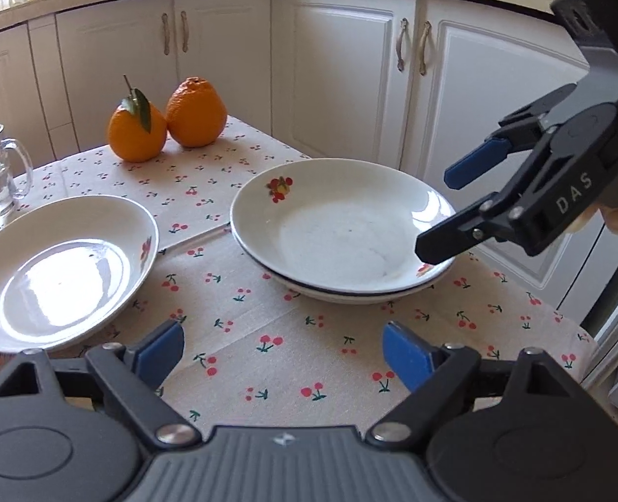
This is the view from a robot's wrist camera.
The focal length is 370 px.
The z-distance from the camera to pixel 9,40 is 0.628 m.
The z-distance from the camera to pixel 282,18 is 1.103 m.
The z-distance from the camera to pixel 408,415 is 0.066 m.
The z-distance from the camera to pixel 134,19 is 0.854 m.
The z-distance from the camera to pixel 201,50 is 1.061 m.
The z-distance from the camera to pixel 151,320 is 0.231 m.
The z-distance from the camera to pixel 410,497 is 0.044 m.
distance from pixel 408,415 to pixel 134,19 is roughly 1.203 m
